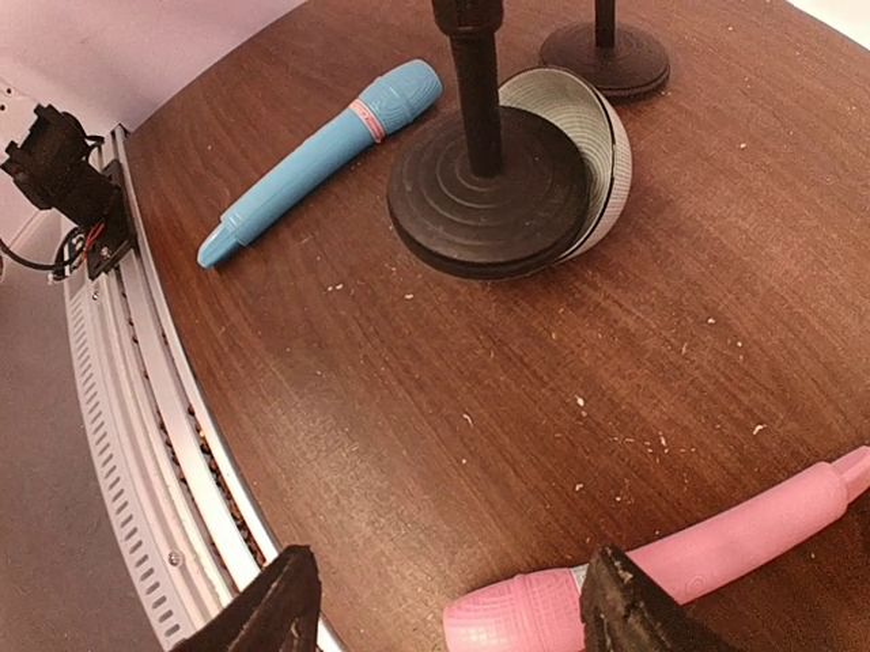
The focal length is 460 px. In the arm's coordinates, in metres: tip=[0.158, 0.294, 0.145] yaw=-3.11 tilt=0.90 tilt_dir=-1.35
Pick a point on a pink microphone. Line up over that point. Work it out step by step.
Pink microphone: pixel (526, 611)
Spot straight below the gripper: (512, 548)
Offset right in the picture: about 0.009 m
Offset up in the picture: about -0.027 m
Picture right, in the arm's axes = (cos(yaw), sin(yaw)) = (cos(-3.11), sin(-3.11)) = (-1.000, -0.032)
Picture up, in the arm's axes = (-sin(yaw), cos(yaw)) = (0.032, -1.000)
Move = offset right * picture right + offset up * picture up = 0.009 * (-1.000, -0.032) + (-0.027) * (0.032, -1.000) = (-0.010, 0.027) m
New position = tip + move = (0.158, 0.294) + (-0.010, 0.027) = (0.148, 0.321) m
Distance to move = sqrt((-0.010)^2 + 0.027^2) = 0.029 m
Lined up before the move (within 0.02 m)? 0.029 >= 0.02, so no
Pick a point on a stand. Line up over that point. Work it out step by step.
Stand: pixel (620, 60)
Spot straight below the gripper: (512, 548)
Offset right in the picture: about 0.121 m
Offset up in the picture: about 0.328 m
Picture right, in the arm's axes = (cos(yaw), sin(yaw)) = (cos(-3.11), sin(-3.11)) = (-1.000, -0.032)
Picture up, in the arm's axes = (-sin(yaw), cos(yaw)) = (0.032, -1.000)
Move = offset right * picture right + offset up * picture up = 0.121 * (-1.000, -0.032) + 0.328 * (0.032, -1.000) = (-0.111, -0.332) m
New position = tip + move = (0.158, 0.294) + (-0.111, -0.332) = (0.047, -0.038) m
Distance to move = sqrt((-0.111)^2 + (-0.332)^2) = 0.350 m
Lined up before the move (within 0.02 m)? 0.350 >= 0.02, so no
